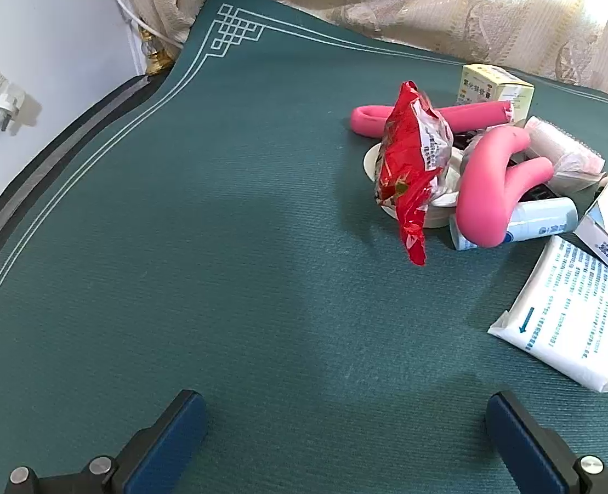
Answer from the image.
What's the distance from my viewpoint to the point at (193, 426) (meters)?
0.098 m.
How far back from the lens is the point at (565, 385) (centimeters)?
10.0 cm.
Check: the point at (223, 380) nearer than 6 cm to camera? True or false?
False.
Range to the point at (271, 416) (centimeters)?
11.1 cm.
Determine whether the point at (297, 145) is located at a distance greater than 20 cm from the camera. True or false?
True.
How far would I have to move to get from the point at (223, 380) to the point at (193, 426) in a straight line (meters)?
0.027 m.
